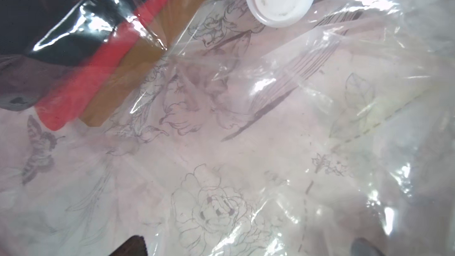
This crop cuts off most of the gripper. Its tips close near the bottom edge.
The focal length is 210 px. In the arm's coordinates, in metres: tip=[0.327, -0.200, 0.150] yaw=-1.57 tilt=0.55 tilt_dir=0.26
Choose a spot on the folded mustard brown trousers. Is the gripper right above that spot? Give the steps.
Folded mustard brown trousers: at (111, 86)
Where the gripper would land: (268, 187)
Offset right in the picture: about -0.174 m
Offset up in the picture: about 0.106 m
Picture right, in the arm's axes = (cos(yaw), sin(yaw)) = (cos(-1.57), sin(-1.57)) = (0.001, -1.000)
Picture up, in the arm's axes = (-sin(yaw), cos(yaw)) = (1.000, 0.001)
Move = offset right * picture right + offset up * picture up = -0.174 * (0.001, -1.000) + 0.106 * (1.000, 0.001) = (0.106, 0.174) m
New position = tip + move = (0.327, -0.200) + (0.106, 0.174) = (0.433, -0.026) m
Distance to move = sqrt(0.106^2 + 0.174^2) = 0.204 m
Lined up (within 0.02 m)? 0.204 >= 0.02, so no
